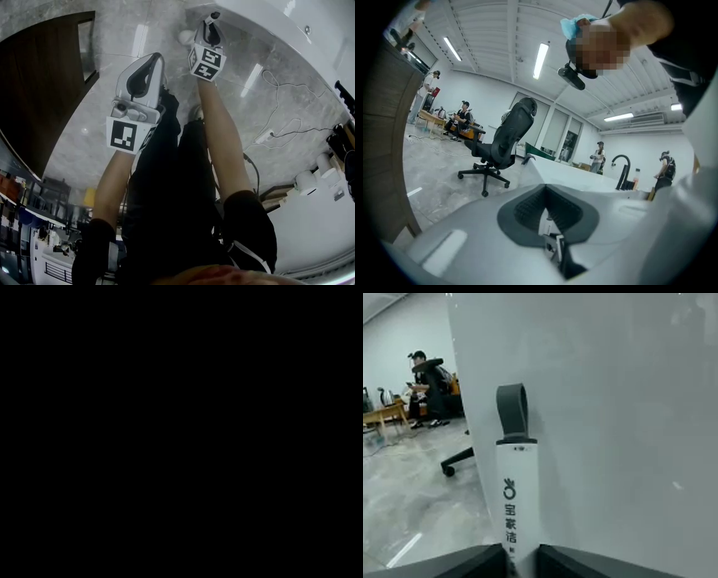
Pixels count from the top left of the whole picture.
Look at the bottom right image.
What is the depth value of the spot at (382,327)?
It's 3.098 m away.

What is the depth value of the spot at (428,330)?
It's 3.039 m away.

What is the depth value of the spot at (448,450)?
It's 1.408 m away.

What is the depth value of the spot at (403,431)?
It's 2.437 m away.

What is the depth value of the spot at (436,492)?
It's 0.827 m away.

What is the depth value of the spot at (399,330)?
It's 3.090 m away.

